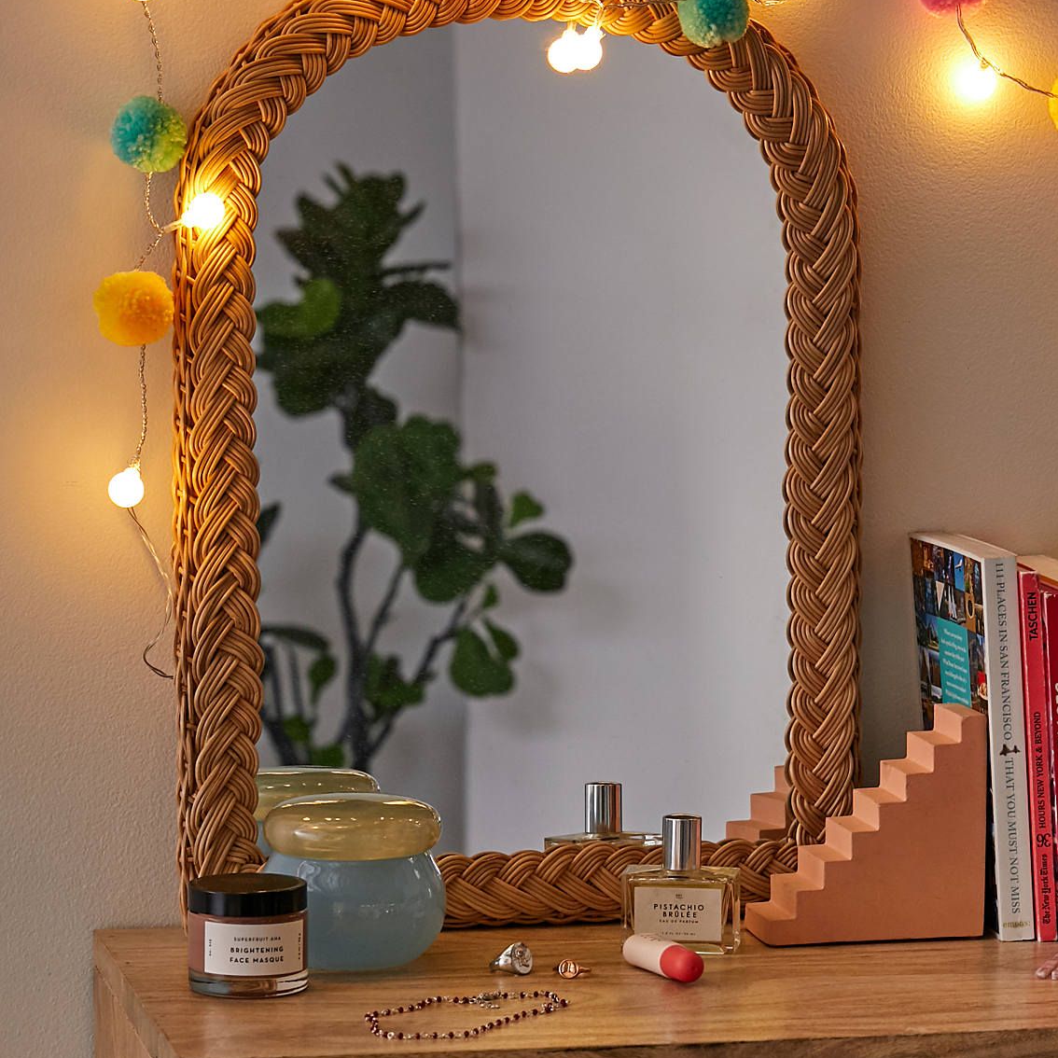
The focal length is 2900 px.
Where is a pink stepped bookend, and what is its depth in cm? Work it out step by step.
Location: (895, 852)
Endpoints: (794, 946), (984, 716)
Size in pixels = √((984 - 794)² + (946 - 716)²) = 298 px
Real size ≈ 17.2 cm
Distance from the camera = focal length · real size / size in pixels = 2900 · 17.2 / 298 = 167.4 cm
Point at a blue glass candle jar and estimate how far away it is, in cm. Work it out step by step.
Location: (362, 874)
Endpoints: (313, 800), (414, 960)
Size in pixels = √((414 - 313)² + (960 - 800)²) = 189 px
Real size ≈ 10.3 cm
Distance from the camera = focal length · real size / size in pixels = 2900 · 10.3 / 189 = 158.0 cm
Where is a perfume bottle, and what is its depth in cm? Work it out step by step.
Location: (684, 893)
Endpoints: (663, 815), (716, 953)
Size in pixels = √((716 - 663)² + (953 - 815)²) = 148 px
Real size ≈ 8.3 cm
Distance from the camera = focal length · real size / size in pixels = 2900 · 8.3 / 148 = 162.6 cm
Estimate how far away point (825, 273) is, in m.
1.760
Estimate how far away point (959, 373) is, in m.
1.816
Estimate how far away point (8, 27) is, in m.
1.693
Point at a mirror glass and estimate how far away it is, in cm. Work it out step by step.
Location: (523, 434)
Endpoints: (494, 20), (542, 836)
Size in pixels = √((542 - 494)² + (836 - 20)²) = 817 px
Real size ≈ 48.3 cm
Distance from the camera = focal length · real size / size in pixels = 2900 · 48.3 / 817 = 171.4 cm
